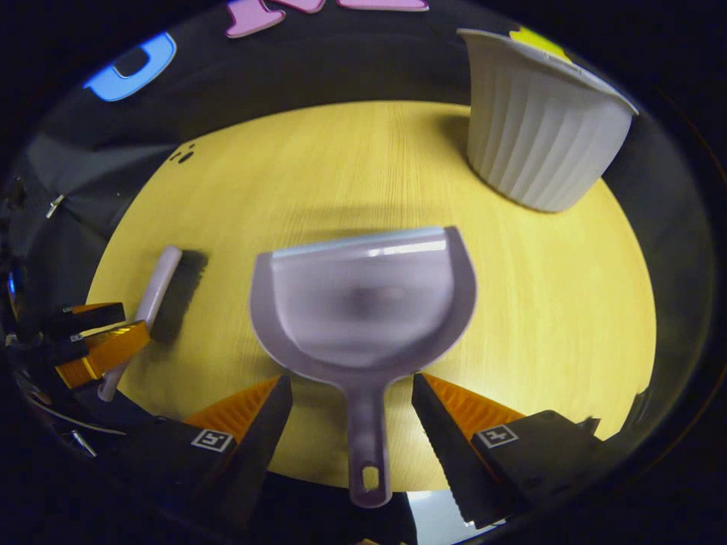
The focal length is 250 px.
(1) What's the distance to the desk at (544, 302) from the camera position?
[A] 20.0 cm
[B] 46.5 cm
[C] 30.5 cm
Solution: [A] 20.0 cm
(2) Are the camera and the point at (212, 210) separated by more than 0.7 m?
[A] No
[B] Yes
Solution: [A] No
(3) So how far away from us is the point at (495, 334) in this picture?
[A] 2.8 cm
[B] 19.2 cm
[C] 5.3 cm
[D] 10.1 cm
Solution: [B] 19.2 cm
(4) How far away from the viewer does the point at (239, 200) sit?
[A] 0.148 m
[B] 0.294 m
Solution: [B] 0.294 m
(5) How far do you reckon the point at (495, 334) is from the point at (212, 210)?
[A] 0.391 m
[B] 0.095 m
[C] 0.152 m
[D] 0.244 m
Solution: [A] 0.391 m
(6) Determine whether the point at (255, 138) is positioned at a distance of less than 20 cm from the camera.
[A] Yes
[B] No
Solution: [B] No
